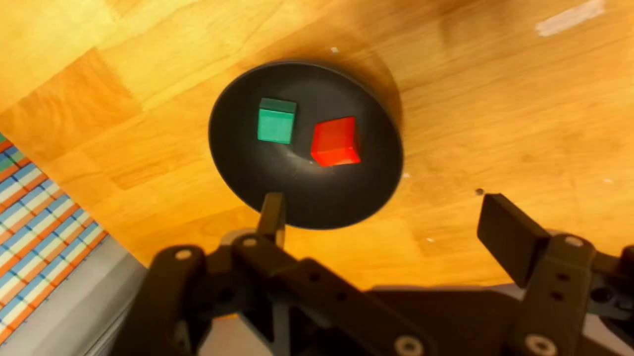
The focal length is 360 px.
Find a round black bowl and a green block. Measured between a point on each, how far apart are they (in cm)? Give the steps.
Round black bowl: pixel (322, 198), depth ≈ 38.1 cm
Green block: pixel (277, 124), depth ≈ 34.8 cm
Offset in the image plane ≈ 8.5 cm
Depth offset = 38.1 - 34.8 = 3.3 cm
Total distance = √(offset in the image plane² + depth offset²) = √(8.5² + 3.3²) = 9.1 cm
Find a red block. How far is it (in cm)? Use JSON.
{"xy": [334, 141], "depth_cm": 33.4}
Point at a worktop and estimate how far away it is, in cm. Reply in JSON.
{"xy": [446, 149], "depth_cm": 34.9}
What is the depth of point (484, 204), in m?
0.159
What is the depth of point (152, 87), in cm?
38.1
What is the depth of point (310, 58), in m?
0.323
